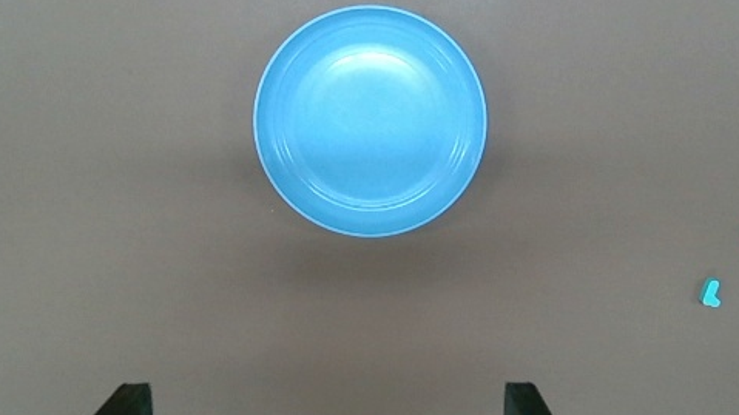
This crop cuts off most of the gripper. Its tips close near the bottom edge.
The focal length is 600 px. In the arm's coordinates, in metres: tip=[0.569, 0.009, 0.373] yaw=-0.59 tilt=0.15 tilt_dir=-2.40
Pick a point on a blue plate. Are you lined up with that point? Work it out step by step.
Blue plate: at (369, 121)
Spot straight below the gripper: (371, 140)
Error right in the image: about -0.002 m
Error up in the image: about 0.017 m
Image right, in the arm's axes = (cos(yaw), sin(yaw)) = (cos(-0.59), sin(-0.59)) = (0.831, -0.556)
Image up, in the arm's axes = (-sin(yaw), cos(yaw)) = (0.556, 0.831)
Move = error right * image right + error up * image up = -0.002 * (0.831, -0.556) + 0.017 * (0.556, 0.831) = (0.008, 0.015) m
New position = tip + move = (0.569, 0.009) + (0.008, 0.015) = (0.577, 0.024) m
Length of the move = sqrt(0.008^2 + 0.015^2) = 0.017 m
Lined up (within 0.02 m)? 0.017 < 0.02, so yes
